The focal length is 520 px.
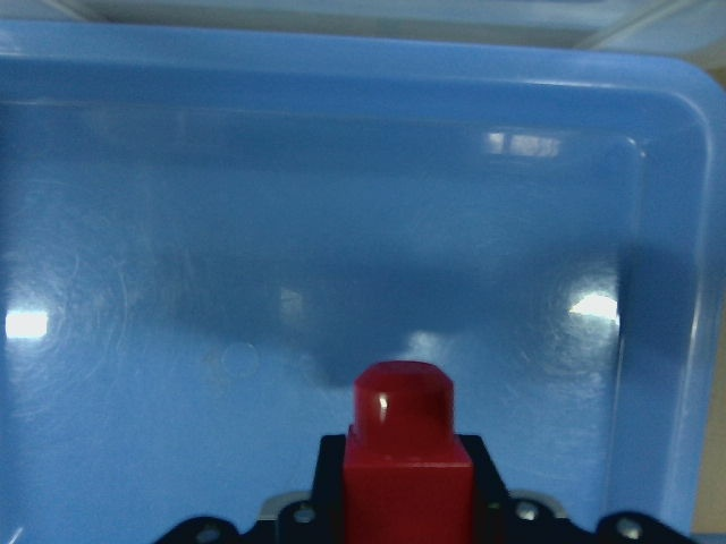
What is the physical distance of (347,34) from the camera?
0.22 m

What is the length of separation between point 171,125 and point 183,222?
0.133ft

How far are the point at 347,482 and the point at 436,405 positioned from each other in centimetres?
2.9

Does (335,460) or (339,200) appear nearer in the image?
(335,460)

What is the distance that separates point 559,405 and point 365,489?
0.463 ft

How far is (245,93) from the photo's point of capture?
0.672 feet

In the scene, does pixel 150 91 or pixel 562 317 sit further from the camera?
pixel 562 317

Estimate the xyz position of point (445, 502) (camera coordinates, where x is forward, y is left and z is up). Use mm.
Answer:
(130, -19, -57)

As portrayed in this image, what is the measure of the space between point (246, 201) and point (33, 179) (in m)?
0.09

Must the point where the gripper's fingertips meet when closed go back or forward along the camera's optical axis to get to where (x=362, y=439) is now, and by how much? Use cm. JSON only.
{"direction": "back", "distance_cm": 2.2}

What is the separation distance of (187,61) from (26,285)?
12.3 cm

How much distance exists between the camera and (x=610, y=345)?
0.24 metres

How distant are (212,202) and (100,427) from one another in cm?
11.4

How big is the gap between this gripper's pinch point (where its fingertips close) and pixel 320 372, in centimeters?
8.2

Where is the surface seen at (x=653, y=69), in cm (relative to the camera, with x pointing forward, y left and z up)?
(19.2, -10.5, 7.4)

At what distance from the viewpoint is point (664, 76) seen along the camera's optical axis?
0.633 ft

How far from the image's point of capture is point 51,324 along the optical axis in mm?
228

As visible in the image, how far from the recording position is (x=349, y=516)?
0.13 m

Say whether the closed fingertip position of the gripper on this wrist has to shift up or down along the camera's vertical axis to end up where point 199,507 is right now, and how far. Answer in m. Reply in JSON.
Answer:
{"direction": "down", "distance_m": 0.050}

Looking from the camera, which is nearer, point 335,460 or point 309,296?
point 335,460

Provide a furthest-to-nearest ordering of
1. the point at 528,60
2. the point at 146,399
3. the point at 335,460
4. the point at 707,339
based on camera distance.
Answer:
the point at 146,399 > the point at 707,339 > the point at 528,60 > the point at 335,460

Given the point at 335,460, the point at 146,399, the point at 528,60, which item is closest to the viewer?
the point at 335,460

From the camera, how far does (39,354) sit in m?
0.23

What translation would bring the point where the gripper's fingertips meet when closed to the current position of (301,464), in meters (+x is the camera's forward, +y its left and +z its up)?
(0.079, 0.042, -0.030)

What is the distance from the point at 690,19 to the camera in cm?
21.2

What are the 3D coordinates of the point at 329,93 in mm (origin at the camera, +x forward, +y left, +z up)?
(202, 15, 69)

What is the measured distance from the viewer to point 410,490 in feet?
0.42
